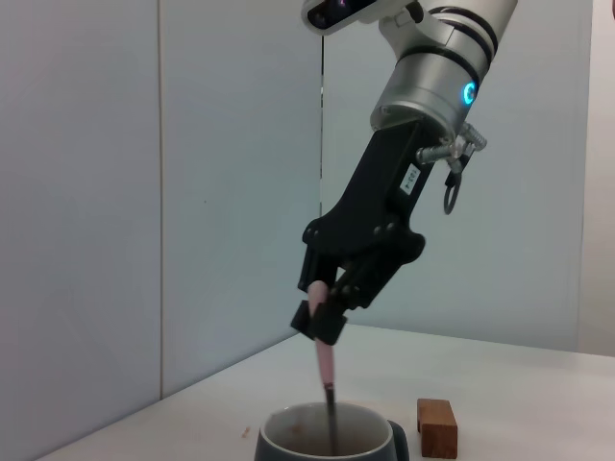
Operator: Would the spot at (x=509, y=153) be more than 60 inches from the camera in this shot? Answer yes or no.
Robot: no
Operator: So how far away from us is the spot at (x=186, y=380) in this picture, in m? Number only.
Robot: 0.692
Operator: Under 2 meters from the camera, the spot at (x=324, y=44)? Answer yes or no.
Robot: yes
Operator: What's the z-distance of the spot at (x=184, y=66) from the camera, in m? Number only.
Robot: 0.663
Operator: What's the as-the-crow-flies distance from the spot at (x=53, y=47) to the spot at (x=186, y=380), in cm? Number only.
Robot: 39.0
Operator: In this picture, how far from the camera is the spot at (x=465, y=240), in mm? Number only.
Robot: 932
